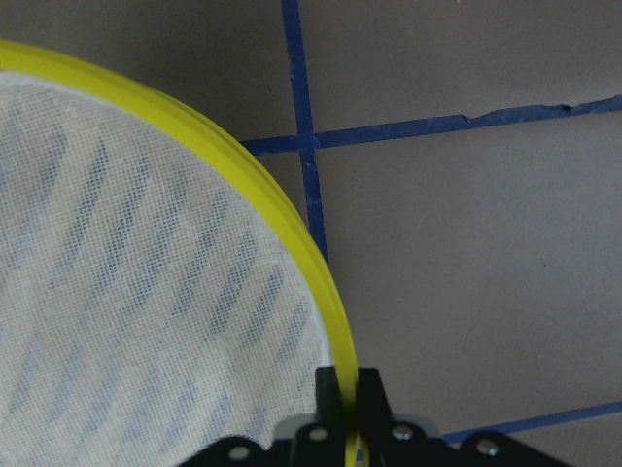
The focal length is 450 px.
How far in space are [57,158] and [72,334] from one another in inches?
2.56

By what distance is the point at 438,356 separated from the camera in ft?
1.071

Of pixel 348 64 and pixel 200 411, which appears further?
pixel 348 64

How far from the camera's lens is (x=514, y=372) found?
1.101 ft

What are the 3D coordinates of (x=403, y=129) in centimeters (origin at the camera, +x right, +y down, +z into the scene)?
(5.7, -6.5, 28.5)

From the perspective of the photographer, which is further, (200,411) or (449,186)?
(449,186)

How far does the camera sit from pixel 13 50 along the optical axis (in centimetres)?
10.8

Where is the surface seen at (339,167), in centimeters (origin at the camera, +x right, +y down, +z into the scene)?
(1.7, -4.2, 28.7)

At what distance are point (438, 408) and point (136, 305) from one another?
255 millimetres

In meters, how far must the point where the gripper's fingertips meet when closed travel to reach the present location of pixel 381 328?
0.161

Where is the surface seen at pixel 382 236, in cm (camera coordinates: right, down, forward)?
(4.6, 0.2, 30.0)

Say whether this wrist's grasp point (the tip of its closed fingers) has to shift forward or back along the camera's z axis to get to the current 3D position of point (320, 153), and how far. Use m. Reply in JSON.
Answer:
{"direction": "forward", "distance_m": 0.123}

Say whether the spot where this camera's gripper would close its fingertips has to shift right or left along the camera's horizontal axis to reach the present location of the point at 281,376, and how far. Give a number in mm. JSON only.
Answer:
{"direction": "left", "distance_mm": 23}

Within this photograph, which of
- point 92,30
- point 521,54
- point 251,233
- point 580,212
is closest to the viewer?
point 251,233

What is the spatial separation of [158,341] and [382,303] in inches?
7.01

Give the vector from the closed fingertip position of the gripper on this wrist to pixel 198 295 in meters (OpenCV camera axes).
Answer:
(-0.053, -0.035, 0.004)

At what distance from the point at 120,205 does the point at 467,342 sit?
0.261 metres

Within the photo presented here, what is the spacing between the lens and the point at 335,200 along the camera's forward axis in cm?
29.1

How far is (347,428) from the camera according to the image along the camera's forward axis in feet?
0.465

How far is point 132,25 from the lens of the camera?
0.256 meters

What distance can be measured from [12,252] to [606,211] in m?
0.347

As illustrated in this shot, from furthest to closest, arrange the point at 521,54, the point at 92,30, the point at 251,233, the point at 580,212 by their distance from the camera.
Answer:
1. the point at 580,212
2. the point at 521,54
3. the point at 92,30
4. the point at 251,233

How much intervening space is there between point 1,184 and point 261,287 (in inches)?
3.69

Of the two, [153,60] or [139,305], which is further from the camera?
[153,60]

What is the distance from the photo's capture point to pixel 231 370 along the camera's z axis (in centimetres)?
16.7

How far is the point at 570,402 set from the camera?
34.7 centimetres

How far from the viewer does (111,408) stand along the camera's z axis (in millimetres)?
173
